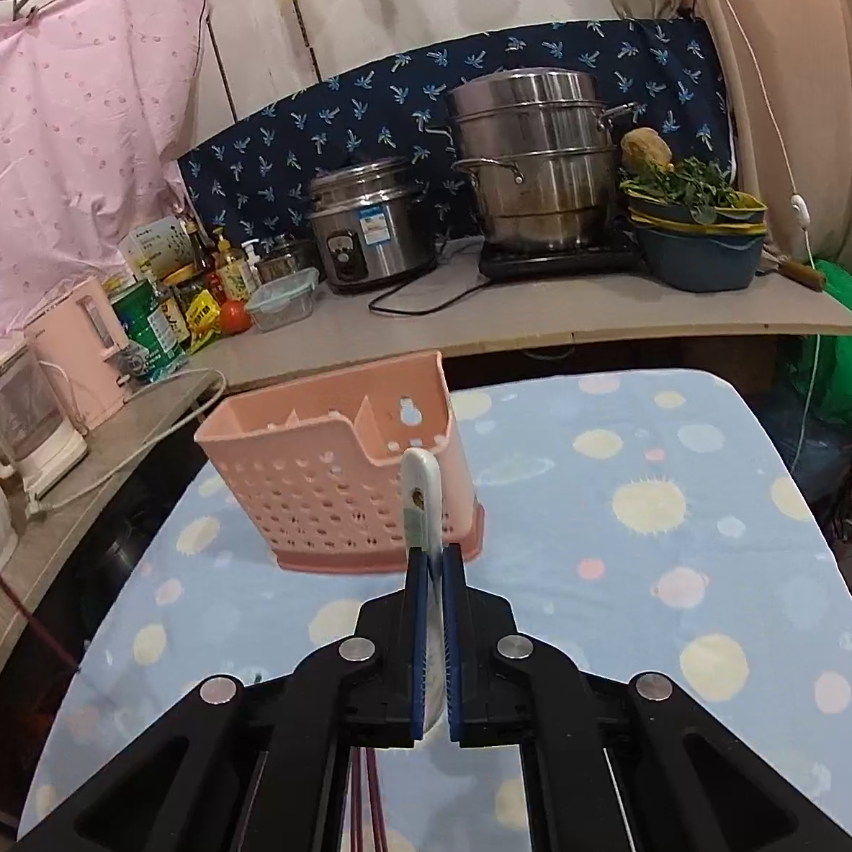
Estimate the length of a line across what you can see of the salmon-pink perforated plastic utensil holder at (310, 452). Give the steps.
Real size ≈ 15.8 cm
Opposite edges: (314, 376), (363, 572)
Apparent size = √((363 - 314)² + (572 - 376)²) = 202 px
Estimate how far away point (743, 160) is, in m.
0.63
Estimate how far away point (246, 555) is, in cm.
39.8
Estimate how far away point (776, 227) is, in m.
0.69
